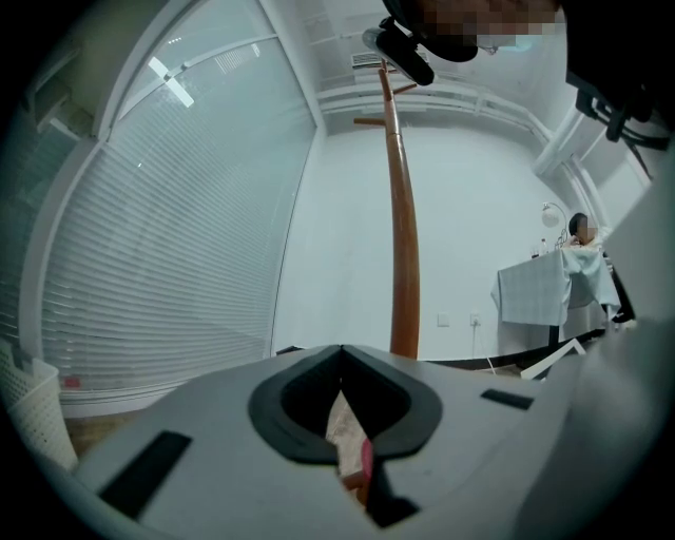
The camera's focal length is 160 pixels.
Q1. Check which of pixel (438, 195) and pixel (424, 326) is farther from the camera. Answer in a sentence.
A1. Pixel (438, 195) is deeper.

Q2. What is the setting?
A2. An indoor room with white walls

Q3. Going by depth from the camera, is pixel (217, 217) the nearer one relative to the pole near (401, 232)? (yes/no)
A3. no

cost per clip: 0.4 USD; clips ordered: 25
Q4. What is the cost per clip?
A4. 0.4 USD

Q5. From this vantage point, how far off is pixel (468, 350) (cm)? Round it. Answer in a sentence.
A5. It's 76 cm away.

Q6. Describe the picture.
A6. A fisheye view of a white-walled room shows a wooden coat stand in the middle, a large window with blinds on the left, and a person at a cloth-covered table on the right, with a grey surface with a black-rimmed opening in the foreground.

